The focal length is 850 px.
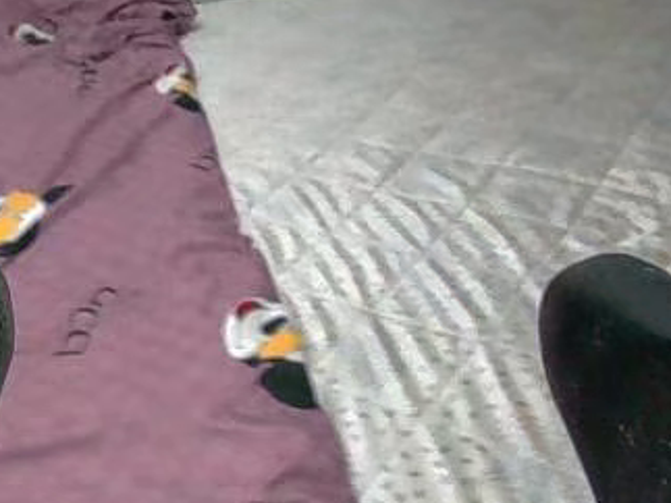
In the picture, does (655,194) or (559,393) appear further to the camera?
(655,194)

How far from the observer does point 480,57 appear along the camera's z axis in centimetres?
114.1

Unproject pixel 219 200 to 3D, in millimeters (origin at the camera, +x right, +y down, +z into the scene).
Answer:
(-115, -50, 827)

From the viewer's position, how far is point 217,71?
113.6 centimetres

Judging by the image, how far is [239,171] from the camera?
898mm

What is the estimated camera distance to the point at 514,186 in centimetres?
85.3

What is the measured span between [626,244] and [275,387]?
353 mm

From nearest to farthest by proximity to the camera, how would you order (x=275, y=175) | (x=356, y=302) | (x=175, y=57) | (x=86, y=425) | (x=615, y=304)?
(x=615, y=304) < (x=86, y=425) < (x=356, y=302) < (x=275, y=175) < (x=175, y=57)

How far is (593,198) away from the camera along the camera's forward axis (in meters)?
0.830

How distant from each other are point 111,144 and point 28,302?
271mm

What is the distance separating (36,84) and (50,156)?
185mm

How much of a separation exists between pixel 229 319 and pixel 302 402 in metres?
0.107

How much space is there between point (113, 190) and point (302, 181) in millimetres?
193

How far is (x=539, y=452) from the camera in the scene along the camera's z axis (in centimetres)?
56.9

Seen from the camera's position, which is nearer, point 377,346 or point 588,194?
point 377,346

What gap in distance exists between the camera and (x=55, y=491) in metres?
0.511

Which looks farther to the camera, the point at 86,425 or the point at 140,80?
the point at 140,80

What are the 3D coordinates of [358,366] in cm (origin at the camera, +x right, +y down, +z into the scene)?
(1.6, 8.6, 63.9)

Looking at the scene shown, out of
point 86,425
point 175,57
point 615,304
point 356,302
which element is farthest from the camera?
point 175,57

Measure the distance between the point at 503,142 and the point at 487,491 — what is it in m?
0.476

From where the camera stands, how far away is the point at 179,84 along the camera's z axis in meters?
1.036

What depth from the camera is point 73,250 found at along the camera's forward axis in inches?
29.13

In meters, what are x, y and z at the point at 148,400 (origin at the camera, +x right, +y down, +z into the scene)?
(-0.129, 0.103, 0.576)
